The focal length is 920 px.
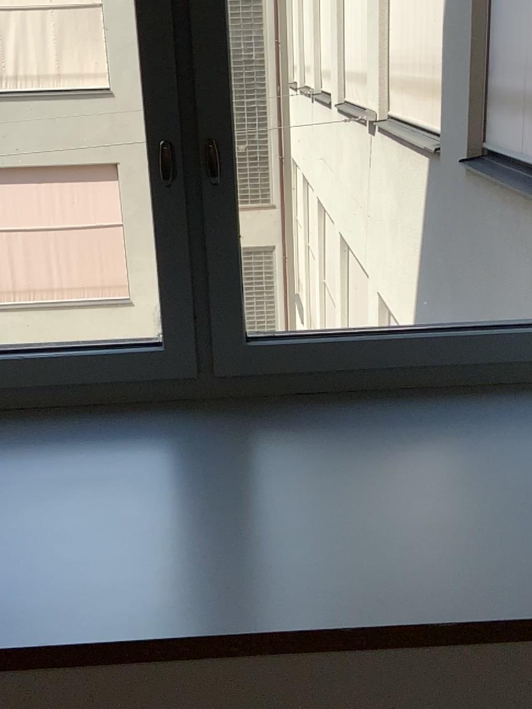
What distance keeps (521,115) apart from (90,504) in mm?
3265

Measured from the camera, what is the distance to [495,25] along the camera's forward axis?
4.12 meters

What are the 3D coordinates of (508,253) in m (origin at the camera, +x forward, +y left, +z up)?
(3.90, -1.03, 0.43)

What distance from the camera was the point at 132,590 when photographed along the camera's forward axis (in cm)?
111

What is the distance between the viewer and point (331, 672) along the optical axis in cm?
106

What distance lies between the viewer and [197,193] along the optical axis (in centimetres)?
160

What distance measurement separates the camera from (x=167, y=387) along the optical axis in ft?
5.64

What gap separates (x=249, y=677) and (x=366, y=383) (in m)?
0.79

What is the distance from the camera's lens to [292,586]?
1.11m

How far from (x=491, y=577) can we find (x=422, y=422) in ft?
1.66

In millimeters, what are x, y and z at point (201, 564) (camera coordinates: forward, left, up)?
(1158, 80, -264)

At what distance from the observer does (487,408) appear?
1.64m

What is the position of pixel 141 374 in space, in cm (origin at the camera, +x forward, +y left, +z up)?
(173, 23, -4)

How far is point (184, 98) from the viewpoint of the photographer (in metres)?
1.55

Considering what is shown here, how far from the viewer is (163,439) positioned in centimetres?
156
